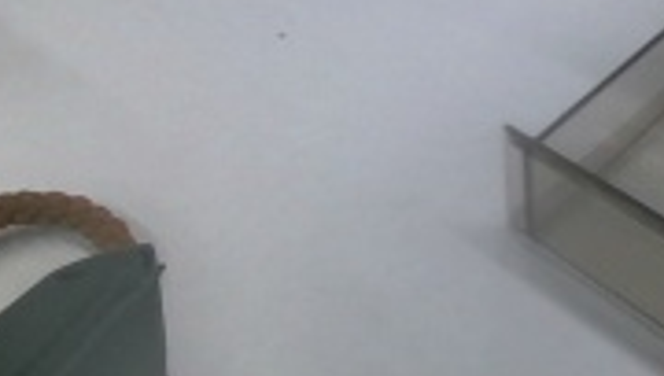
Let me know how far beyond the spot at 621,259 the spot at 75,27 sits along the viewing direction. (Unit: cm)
10.9 cm
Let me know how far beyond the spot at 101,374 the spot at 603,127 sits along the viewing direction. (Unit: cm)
10.9 cm
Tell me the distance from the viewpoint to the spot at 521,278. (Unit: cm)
16.4 cm
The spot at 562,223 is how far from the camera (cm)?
15.5 cm
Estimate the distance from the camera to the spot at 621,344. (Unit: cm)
14.8 cm
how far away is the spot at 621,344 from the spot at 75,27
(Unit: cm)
18.8 cm
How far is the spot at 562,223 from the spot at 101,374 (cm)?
10.2 cm
